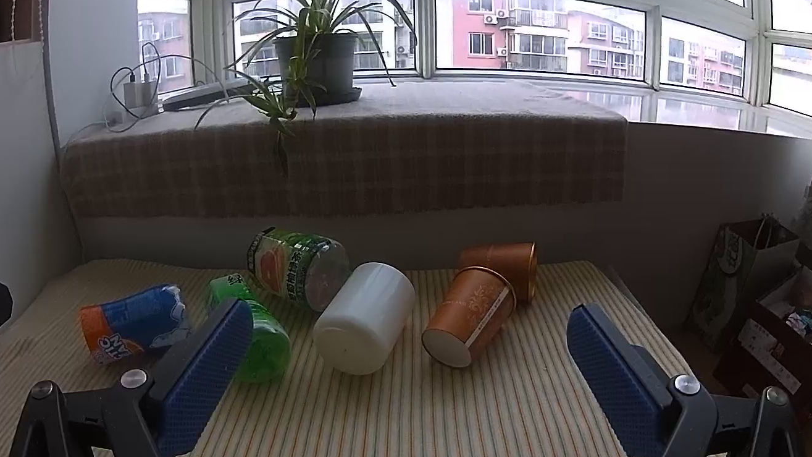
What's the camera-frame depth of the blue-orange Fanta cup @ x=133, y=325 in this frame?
I'd estimate 0.285 meters.
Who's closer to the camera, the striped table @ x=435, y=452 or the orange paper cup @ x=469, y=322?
The striped table is the nearer one.
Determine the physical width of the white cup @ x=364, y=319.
Roughly 0.070 meters.
